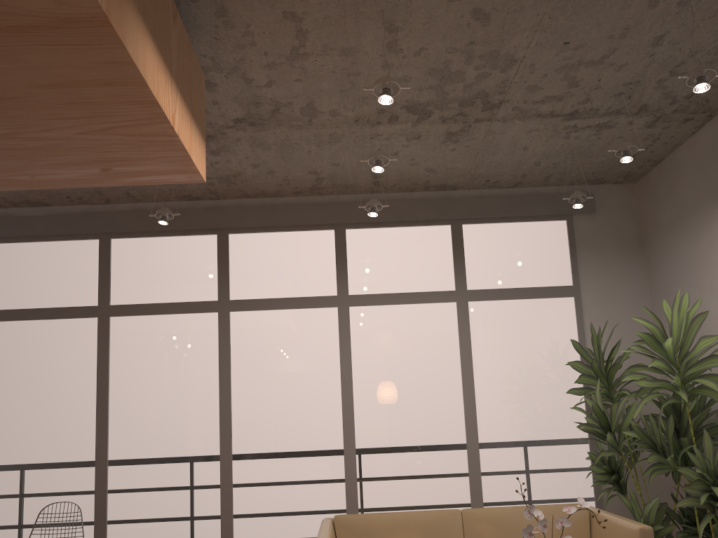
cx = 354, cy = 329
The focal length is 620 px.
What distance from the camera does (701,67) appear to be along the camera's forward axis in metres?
2.95

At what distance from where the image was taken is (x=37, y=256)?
17.5 ft

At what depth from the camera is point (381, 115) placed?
3843mm

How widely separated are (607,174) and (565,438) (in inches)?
89.3

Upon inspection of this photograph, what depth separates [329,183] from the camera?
17.0 feet

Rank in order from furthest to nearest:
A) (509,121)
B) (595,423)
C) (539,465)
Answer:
(539,465), (595,423), (509,121)

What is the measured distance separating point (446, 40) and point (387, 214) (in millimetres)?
2157

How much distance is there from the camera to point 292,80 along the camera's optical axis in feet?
11.9

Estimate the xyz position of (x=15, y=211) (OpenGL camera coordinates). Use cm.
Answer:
(-296, 103, -541)

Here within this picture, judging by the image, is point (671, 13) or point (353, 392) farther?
point (353, 392)

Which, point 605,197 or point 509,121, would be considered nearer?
point 509,121

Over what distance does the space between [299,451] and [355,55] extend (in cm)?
307

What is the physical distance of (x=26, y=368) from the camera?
519 cm

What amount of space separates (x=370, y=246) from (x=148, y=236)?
1925mm

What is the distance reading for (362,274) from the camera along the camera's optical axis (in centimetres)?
534

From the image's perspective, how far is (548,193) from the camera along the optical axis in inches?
215

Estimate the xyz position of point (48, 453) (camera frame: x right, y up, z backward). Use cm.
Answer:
(-251, -102, -509)

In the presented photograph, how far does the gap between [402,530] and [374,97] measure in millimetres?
2691

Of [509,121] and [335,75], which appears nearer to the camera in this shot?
[335,75]

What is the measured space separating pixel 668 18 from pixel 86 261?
4.59 meters

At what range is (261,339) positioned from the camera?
5.24m

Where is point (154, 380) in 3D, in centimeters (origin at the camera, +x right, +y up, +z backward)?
(-168, -43, -519)

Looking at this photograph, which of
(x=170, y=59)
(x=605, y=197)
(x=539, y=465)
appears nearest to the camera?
(x=170, y=59)
